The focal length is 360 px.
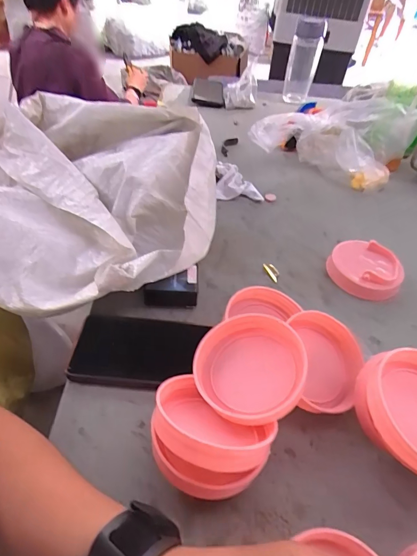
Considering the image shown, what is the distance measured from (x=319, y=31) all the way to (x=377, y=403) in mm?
775

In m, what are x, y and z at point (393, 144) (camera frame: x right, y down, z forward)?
(0.332, -0.239, 0.640)

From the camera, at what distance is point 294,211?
58.6 centimetres

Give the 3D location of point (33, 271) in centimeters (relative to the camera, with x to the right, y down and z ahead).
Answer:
(-21.3, -0.7, 43.4)

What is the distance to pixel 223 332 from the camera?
347mm

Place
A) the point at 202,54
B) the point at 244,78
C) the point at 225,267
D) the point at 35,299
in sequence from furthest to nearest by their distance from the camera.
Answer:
the point at 202,54 → the point at 244,78 → the point at 225,267 → the point at 35,299

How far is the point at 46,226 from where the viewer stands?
1.556ft

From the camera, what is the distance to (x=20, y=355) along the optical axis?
53.5 cm

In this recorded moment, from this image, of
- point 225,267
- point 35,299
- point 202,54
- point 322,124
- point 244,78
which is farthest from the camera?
point 202,54

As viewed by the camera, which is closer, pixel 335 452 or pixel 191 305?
pixel 335 452

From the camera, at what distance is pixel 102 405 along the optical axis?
336 millimetres

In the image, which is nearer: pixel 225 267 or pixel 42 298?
pixel 42 298

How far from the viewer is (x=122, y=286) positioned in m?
0.39

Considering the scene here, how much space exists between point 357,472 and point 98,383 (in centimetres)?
25.1

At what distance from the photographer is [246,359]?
33.1 centimetres

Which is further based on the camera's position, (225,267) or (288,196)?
(288,196)

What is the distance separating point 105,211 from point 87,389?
0.23 m

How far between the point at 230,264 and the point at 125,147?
0.27 metres

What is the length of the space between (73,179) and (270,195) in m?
0.31

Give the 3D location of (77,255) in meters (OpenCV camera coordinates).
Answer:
(-0.166, -0.029, 0.452)

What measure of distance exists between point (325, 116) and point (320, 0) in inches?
54.98

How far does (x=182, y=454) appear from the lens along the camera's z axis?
0.820 ft

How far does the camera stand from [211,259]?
47.8 centimetres
